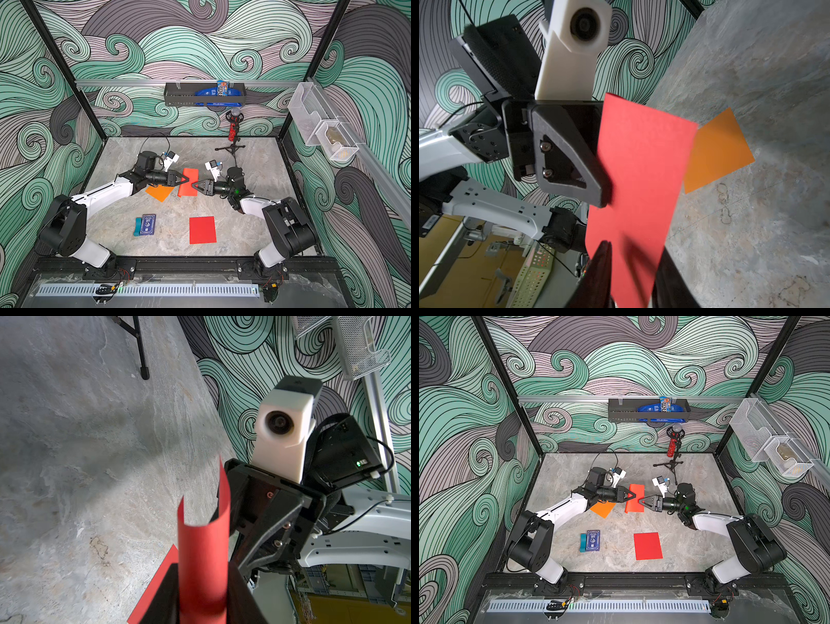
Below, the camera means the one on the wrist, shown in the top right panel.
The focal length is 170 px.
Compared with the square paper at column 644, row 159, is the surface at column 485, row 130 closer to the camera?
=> no
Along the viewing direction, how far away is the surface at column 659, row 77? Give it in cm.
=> 69.1 centimetres
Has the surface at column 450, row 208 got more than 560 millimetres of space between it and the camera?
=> no
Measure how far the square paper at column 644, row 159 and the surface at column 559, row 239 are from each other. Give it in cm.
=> 45.1 centimetres
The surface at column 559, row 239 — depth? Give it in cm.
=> 44.1 centimetres
